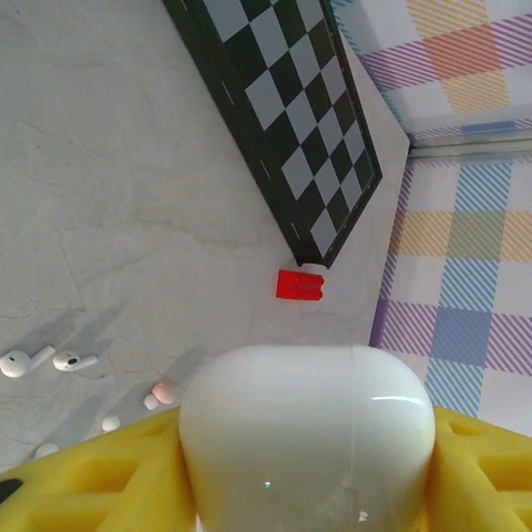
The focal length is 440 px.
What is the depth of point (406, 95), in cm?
71.0
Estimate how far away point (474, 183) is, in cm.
77.7
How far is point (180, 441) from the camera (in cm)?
7.3
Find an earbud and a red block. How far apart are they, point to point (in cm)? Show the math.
Earbud: pixel (69, 360), depth ≈ 29.5 cm
Red block: pixel (295, 285), depth ≈ 48.7 cm
Offset in the image plane ≈ 15.7 cm
Depth offset = 48.7 - 29.5 = 19.2 cm
Straight-line distance = √(offset in the image plane² + depth offset²) = √(15.7² + 19.2²) = 24.8 cm
